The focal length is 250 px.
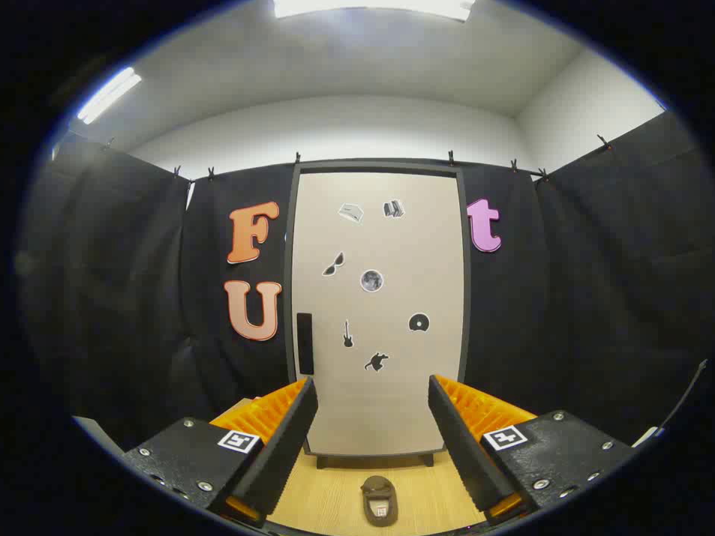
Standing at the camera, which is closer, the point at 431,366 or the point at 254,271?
the point at 431,366

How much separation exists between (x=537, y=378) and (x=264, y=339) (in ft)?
4.308

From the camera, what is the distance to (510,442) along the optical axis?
2.11 inches

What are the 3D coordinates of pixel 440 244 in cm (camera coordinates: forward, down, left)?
(47.0, -5.6, -16.4)

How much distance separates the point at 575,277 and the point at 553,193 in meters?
0.521

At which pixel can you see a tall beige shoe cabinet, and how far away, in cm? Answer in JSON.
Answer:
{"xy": [379, 313], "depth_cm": 45.9}

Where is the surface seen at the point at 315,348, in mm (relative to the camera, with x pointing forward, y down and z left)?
(455, 180, 84)

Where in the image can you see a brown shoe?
[380, 501]

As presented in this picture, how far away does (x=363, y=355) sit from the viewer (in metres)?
0.452

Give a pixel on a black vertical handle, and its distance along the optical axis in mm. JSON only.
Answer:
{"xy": [305, 343], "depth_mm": 449}

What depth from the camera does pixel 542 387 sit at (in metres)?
0.823

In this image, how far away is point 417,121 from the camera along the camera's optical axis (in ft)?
4.608

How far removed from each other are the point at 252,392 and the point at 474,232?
1328 millimetres

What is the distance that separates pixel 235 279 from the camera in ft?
3.343

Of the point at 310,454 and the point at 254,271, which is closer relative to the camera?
the point at 310,454

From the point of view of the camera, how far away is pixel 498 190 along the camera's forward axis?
3.345 feet

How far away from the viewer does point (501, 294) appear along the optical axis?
3.107 feet

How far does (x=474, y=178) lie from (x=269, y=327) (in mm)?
1228

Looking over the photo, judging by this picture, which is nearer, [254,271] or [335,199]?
[335,199]

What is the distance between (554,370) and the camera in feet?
2.637
